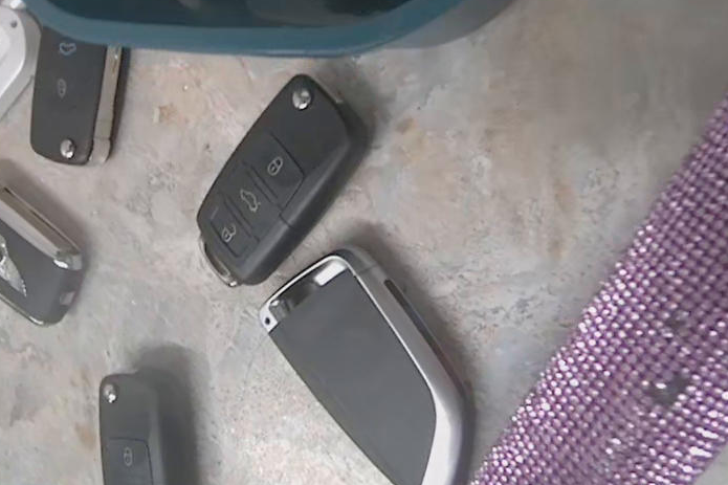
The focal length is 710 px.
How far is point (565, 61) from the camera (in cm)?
19.7
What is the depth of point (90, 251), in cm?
28.2
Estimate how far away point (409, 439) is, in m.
0.21
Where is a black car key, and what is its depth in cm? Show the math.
Position in the image: (280, 180)
Endpoints: (214, 268), (337, 103)
Apparent size = √((337 − 214)² + (268 − 103)²) = 206 px
Real size ≈ 6.8 cm
Distance from the camera = focal length × real size ÷ apparent size = 710 × 6.8 ÷ 206 = 23.4 cm
